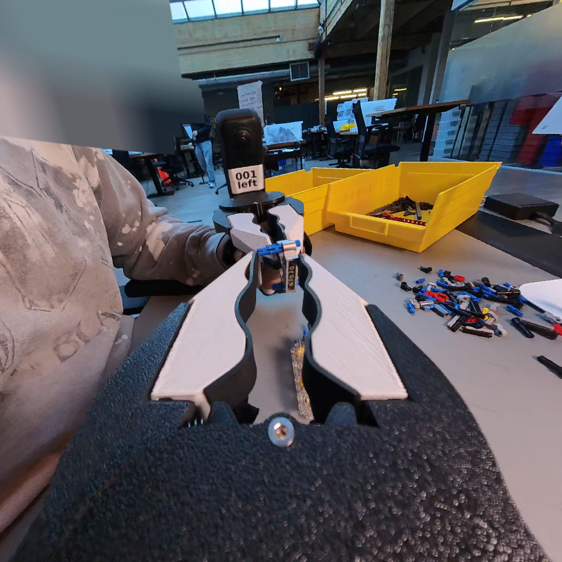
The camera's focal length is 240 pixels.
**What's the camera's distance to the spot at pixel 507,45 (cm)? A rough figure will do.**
361 centimeters, roughly.

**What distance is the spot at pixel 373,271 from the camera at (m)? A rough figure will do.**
Estimated at 0.38 meters.

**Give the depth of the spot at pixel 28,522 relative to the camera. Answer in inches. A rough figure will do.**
Estimated at 6 inches.

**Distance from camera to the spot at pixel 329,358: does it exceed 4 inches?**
no

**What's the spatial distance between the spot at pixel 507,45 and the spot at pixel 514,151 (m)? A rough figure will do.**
1.55 meters or so.

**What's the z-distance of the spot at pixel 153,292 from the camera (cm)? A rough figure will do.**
Close to 39 centimeters.

